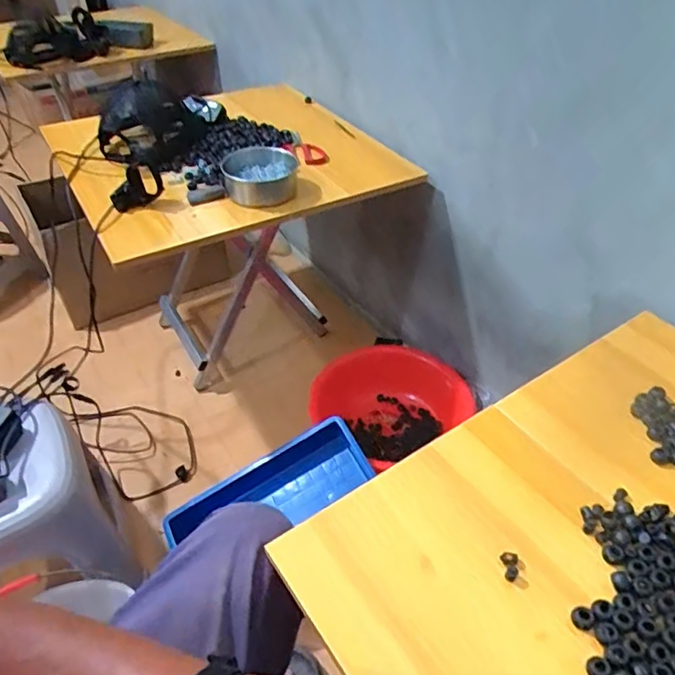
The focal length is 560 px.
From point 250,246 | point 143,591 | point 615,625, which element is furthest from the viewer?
point 250,246

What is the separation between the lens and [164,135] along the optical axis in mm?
1227

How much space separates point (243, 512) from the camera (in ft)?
1.750

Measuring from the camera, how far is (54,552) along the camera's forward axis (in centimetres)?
85.0

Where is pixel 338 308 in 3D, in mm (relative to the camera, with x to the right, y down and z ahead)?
(3, -88, 1690)

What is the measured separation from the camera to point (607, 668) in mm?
413

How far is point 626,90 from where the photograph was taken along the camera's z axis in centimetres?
71.8

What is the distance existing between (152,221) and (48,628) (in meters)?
0.735

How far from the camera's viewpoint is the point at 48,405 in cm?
92.0

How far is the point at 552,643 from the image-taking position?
0.435 m

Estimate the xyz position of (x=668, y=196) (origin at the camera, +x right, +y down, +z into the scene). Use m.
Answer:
(0.427, -0.182, 0.719)

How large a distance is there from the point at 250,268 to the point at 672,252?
0.842m

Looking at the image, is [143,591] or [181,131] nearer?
[143,591]

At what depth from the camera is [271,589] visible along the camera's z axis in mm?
484

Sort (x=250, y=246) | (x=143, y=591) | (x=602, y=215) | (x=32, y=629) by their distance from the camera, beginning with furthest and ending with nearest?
(x=250, y=246) → (x=602, y=215) → (x=143, y=591) → (x=32, y=629)

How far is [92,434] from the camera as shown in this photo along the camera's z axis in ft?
3.956

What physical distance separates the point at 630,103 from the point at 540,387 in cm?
39.8

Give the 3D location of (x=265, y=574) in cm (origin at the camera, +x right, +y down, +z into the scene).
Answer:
(-6.3, 20.8, 48.8)

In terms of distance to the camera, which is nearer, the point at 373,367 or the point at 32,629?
the point at 32,629

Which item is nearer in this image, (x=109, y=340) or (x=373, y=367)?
(x=373, y=367)

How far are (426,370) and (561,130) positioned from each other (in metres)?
0.619

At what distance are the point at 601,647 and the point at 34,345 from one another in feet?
4.845

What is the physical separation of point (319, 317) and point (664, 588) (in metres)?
1.029
